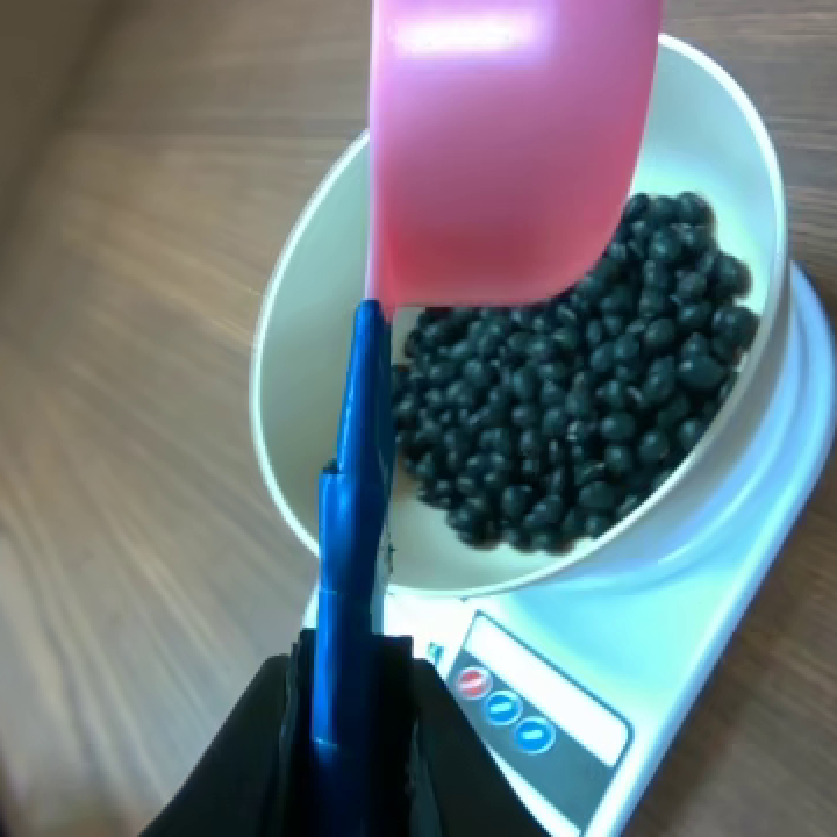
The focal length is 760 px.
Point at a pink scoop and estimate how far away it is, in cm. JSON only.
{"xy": [508, 77], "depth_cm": 9.7}
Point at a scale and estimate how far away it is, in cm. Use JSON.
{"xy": [575, 661], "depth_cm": 24.1}
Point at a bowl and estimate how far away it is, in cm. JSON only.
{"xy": [710, 159], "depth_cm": 20.7}
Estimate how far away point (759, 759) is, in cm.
21.9
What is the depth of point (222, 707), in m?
0.383
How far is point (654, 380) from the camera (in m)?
0.213
